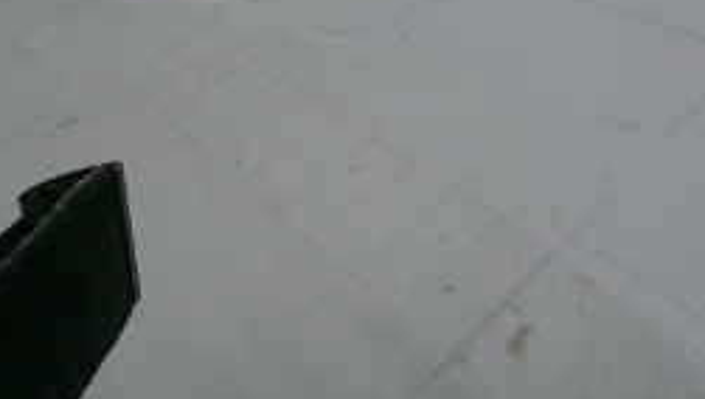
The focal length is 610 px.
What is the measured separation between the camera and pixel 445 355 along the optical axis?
162 mm

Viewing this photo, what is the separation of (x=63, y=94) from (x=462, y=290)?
0.643ft

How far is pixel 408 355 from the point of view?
6.42 inches

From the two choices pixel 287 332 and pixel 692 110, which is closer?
pixel 287 332

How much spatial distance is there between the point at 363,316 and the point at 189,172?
0.089m

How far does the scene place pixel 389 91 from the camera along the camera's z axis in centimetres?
23.9

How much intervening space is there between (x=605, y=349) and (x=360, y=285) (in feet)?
0.221

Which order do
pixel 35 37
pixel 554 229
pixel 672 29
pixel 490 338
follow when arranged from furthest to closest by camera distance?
pixel 35 37 > pixel 672 29 > pixel 554 229 > pixel 490 338

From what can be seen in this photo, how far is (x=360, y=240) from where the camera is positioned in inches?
7.50

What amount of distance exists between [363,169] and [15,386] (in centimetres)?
15.4

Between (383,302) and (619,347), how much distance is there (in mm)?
62

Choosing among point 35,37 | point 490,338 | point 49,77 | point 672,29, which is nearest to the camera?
point 490,338

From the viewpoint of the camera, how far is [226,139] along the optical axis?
0.760 ft

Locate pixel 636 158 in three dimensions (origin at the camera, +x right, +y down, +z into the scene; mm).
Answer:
(94, -14, 201)

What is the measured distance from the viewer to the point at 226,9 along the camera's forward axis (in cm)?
30.0

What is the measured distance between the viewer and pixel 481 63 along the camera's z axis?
0.244 m

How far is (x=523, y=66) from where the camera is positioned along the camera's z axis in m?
0.240

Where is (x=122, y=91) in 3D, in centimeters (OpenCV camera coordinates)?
(-9.9, -4.7, 26.1)

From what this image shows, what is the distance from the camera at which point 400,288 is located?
0.580 feet

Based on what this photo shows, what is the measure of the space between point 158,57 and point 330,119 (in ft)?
0.321

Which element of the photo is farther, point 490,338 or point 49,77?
point 49,77

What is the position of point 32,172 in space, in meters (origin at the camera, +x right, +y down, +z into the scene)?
(-0.121, -0.010, 0.231)

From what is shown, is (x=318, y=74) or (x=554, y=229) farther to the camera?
(x=318, y=74)
